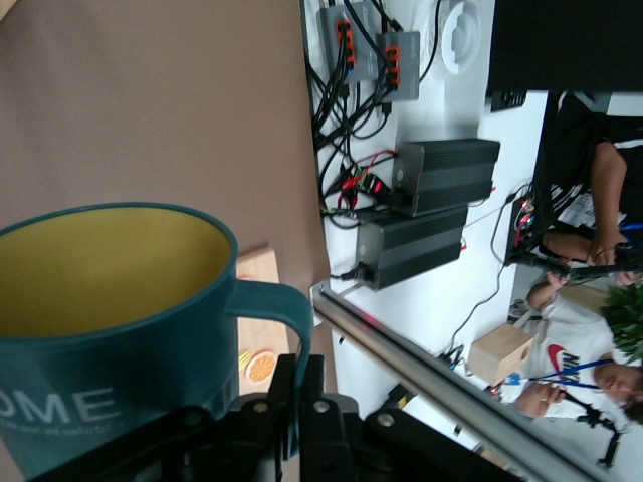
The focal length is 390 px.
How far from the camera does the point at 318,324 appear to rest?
26.61 inches

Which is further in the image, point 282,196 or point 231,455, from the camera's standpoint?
point 282,196

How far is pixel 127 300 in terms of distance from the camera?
0.161 metres

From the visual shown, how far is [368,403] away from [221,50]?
76.1cm

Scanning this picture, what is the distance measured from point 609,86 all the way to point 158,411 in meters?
0.609

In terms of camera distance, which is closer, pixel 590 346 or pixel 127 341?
pixel 127 341

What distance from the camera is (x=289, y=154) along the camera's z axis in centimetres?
52.8

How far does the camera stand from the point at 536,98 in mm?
895

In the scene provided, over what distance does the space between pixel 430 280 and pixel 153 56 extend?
69.3cm

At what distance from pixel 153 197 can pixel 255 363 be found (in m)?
0.291

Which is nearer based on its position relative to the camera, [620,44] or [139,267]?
[139,267]

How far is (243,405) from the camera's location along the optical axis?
0.121m

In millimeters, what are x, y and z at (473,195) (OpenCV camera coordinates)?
(292, -98, 760)

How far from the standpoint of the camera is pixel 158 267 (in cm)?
16.2

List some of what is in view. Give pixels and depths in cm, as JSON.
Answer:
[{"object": "cup", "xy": [111, 302], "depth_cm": 16.0}]

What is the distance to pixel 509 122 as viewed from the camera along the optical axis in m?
0.858

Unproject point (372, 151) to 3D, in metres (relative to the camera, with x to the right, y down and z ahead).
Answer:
(0.076, -0.151, 0.625)

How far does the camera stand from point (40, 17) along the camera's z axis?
1.083 ft
